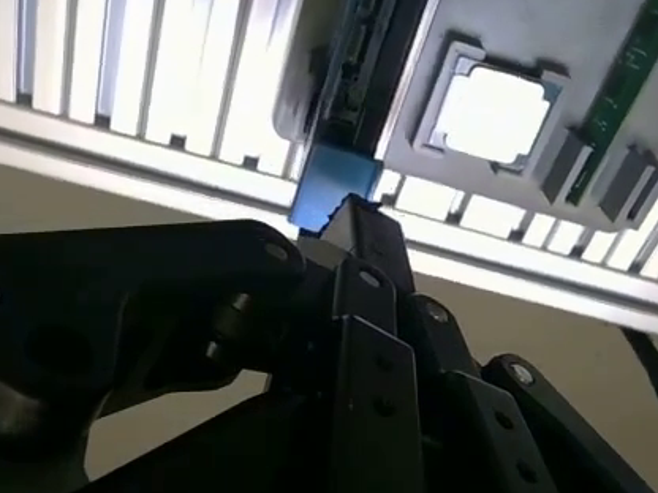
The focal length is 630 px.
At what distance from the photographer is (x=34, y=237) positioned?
87 millimetres

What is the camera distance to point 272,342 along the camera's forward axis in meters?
0.111

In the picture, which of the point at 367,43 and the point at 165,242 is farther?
the point at 367,43

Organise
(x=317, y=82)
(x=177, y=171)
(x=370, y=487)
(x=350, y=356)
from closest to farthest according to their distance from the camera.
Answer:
(x=370, y=487) < (x=350, y=356) < (x=317, y=82) < (x=177, y=171)

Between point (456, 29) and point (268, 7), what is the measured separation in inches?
3.62

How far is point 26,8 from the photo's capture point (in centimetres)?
31.6

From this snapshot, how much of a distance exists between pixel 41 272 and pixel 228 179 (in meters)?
0.281

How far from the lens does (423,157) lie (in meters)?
0.338

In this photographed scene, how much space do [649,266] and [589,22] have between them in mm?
160

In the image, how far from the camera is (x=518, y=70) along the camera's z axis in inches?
12.13

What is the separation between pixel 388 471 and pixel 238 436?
0.020 meters

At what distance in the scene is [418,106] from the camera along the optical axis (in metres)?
0.320

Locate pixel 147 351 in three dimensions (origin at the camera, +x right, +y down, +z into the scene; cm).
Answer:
(-2.8, 1.7, 9.9)

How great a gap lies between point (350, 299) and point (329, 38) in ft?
0.722

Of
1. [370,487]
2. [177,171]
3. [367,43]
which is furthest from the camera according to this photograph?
[177,171]

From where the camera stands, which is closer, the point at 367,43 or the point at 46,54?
the point at 367,43

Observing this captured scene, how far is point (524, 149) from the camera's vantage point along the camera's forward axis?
0.321 m

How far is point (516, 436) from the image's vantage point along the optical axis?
9.0cm

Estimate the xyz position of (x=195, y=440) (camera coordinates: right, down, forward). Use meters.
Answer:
(-0.016, 0.024, 0.076)

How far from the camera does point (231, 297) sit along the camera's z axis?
0.104 meters

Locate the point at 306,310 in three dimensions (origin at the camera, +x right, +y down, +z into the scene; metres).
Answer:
(-0.004, 0.011, 0.111)

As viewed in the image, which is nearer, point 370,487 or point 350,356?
point 370,487
